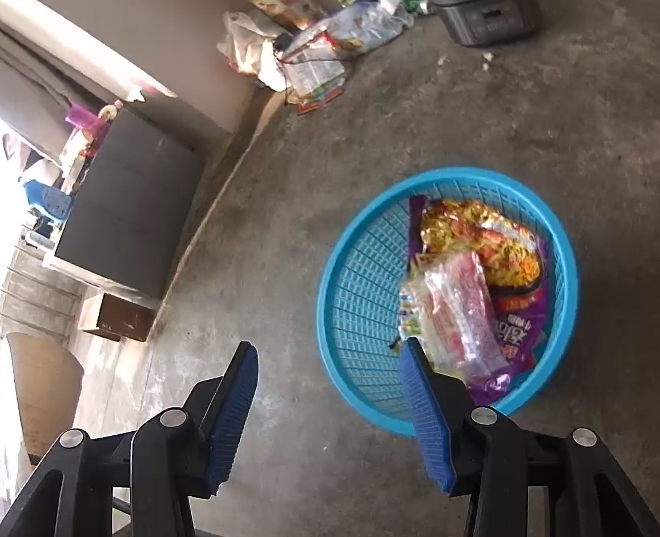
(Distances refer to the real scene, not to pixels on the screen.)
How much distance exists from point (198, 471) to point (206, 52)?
4.439 feet

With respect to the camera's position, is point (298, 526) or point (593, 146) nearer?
point (593, 146)

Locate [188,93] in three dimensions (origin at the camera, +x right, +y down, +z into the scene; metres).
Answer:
(-0.496, -0.609, 1.047)

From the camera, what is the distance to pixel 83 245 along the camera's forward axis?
86.5 centimetres

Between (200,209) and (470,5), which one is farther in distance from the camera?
(200,209)

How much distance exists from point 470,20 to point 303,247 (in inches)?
24.52

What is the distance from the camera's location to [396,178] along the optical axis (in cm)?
66.0

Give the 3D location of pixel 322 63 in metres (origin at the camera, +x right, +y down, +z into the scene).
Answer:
(-0.022, -0.598, 0.905)

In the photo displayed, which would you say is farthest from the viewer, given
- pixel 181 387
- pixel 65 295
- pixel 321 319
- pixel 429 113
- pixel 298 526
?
pixel 65 295

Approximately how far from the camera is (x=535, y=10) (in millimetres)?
517

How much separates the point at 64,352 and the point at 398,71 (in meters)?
0.964

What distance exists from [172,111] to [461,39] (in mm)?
1010

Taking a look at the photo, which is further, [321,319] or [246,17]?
[246,17]

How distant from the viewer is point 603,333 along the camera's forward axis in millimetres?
351

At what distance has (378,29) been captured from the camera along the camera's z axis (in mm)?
836

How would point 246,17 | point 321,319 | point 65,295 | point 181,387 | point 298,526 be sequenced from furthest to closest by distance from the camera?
point 65,295
point 246,17
point 181,387
point 298,526
point 321,319

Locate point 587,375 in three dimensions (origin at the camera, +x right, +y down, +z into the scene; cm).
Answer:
(33.1, 13.8, 34.8)

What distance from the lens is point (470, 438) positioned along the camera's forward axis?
73 millimetres

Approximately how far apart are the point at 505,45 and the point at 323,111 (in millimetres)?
517

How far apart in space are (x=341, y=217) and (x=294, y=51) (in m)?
0.628

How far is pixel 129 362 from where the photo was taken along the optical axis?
1091 millimetres

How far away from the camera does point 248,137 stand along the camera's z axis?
1.115 metres

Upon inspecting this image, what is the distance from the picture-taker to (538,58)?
54.0 centimetres
